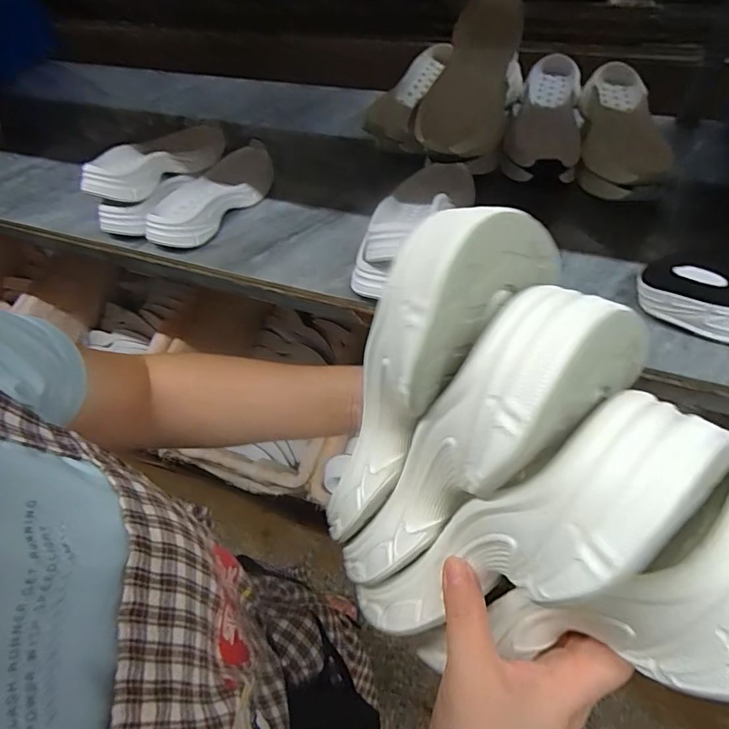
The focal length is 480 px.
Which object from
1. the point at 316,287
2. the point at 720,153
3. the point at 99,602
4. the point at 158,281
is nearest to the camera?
the point at 99,602

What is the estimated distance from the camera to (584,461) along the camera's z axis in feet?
0.592

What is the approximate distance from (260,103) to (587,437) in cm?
113.5

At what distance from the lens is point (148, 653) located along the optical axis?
212mm

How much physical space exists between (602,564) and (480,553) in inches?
3.17

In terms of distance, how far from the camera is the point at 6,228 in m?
0.832

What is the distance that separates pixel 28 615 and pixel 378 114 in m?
0.878

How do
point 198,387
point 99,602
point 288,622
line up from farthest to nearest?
point 288,622 → point 198,387 → point 99,602

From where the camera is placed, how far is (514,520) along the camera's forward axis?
20.6 centimetres

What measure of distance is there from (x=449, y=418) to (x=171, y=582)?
16.1 cm

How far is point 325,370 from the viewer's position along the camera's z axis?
0.415m

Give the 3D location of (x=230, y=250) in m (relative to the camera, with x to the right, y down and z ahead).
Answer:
(-0.198, -0.168, 0.710)

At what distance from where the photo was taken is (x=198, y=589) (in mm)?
261

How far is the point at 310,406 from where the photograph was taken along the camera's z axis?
0.402 meters

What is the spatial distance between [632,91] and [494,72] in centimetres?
24.7

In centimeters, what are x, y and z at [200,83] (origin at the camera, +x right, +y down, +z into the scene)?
(-39.5, -67.7, 116.1)

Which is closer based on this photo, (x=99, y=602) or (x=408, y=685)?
(x=99, y=602)

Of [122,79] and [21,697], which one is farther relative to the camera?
[122,79]

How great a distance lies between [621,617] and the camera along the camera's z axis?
199 millimetres

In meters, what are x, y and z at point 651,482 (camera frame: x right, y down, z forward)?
(0.098, 0.040, 0.165)

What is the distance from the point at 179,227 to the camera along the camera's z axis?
27.69 inches

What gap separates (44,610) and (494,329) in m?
0.221

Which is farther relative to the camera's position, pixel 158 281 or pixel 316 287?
pixel 158 281
